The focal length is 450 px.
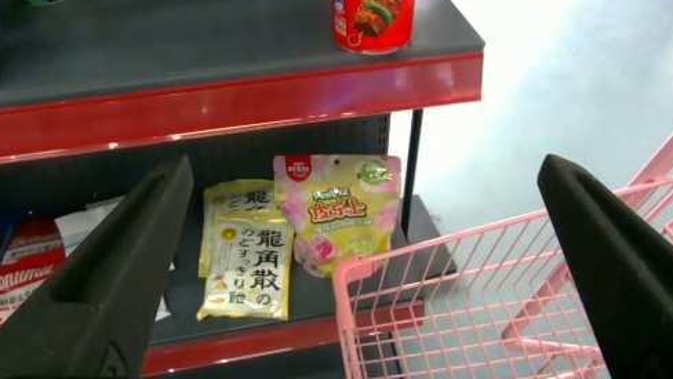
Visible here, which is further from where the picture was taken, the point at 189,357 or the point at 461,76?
the point at 189,357

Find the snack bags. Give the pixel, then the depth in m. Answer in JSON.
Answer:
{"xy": [337, 214], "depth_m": 0.629}

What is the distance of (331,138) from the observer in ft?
2.652

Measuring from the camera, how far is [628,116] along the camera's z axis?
1819 millimetres

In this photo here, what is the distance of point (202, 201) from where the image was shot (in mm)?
814

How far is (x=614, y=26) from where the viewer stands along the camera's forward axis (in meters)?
2.279

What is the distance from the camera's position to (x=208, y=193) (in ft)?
2.655

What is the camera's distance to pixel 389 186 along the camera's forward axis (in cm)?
60.3

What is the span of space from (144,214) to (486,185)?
161.1 cm

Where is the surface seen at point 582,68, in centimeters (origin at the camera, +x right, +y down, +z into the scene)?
(109.8, -54.1, 204.6)

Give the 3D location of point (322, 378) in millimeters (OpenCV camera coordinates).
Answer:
(-32, 408, 979)

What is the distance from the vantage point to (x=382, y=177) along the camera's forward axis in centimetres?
60.2

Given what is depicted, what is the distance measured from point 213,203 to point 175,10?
410 millimetres

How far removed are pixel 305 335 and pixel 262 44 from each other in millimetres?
437

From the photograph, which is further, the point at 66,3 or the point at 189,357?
the point at 189,357

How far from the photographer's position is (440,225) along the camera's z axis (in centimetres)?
150.2

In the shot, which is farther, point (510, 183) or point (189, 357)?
point (510, 183)

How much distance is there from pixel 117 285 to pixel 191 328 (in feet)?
2.026
